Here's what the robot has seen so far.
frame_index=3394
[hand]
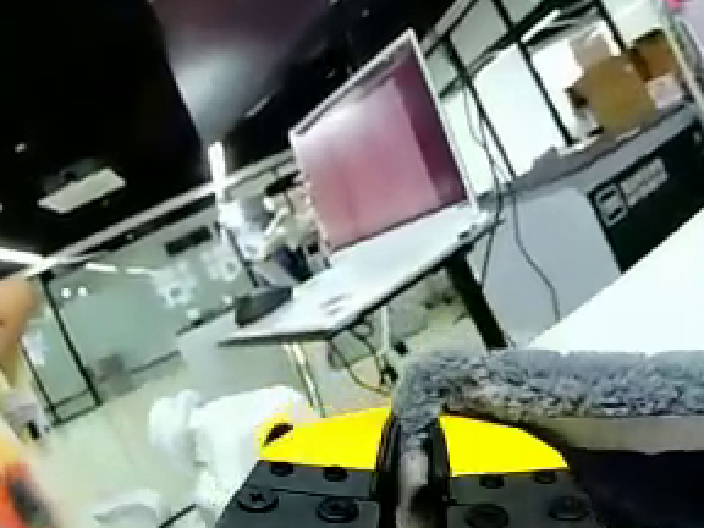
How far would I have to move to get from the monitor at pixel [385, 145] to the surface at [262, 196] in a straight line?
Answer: ~4118 mm
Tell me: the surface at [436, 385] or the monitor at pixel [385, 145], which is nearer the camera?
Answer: The surface at [436, 385]
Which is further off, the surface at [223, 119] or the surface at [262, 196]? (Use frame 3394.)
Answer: The surface at [262, 196]
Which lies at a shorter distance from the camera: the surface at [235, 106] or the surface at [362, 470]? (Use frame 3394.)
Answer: The surface at [362, 470]
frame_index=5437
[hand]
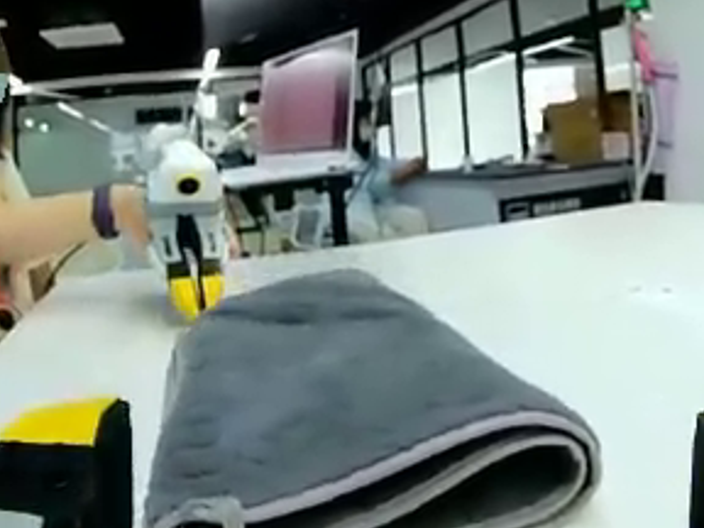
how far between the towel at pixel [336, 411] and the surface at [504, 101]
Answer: ~4689 mm
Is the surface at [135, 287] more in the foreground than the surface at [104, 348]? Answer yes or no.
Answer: No
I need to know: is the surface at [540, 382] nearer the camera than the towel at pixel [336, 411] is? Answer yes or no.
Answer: No
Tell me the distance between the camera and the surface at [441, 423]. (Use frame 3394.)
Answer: ~108 mm
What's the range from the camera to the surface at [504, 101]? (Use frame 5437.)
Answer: ~4415 mm
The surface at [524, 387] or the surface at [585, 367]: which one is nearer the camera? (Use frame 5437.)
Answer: The surface at [524, 387]
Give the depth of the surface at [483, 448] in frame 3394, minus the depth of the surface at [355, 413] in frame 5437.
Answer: -104 mm
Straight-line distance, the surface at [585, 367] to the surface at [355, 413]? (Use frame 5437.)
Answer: ~192 mm
